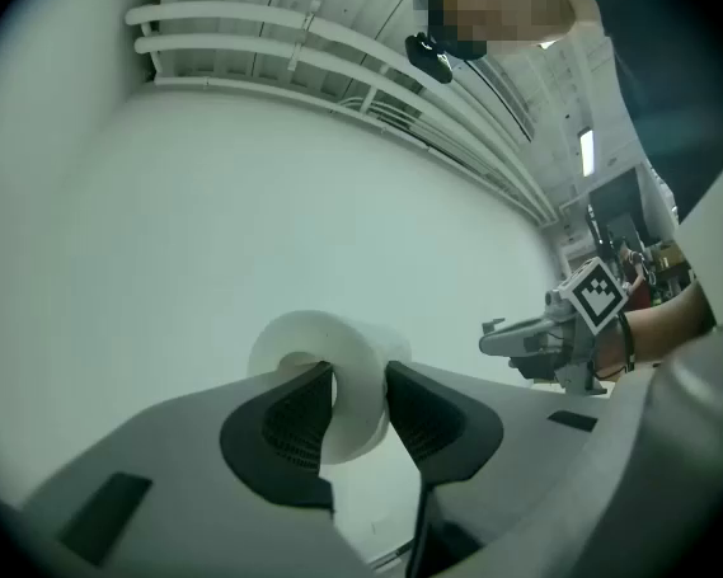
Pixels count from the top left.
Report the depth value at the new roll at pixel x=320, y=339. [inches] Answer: 4
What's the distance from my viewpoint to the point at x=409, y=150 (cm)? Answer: 124
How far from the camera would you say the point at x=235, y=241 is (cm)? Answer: 56
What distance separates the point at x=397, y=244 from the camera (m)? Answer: 0.90
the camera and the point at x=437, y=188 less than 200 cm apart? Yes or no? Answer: yes
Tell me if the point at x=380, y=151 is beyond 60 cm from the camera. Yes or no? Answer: yes
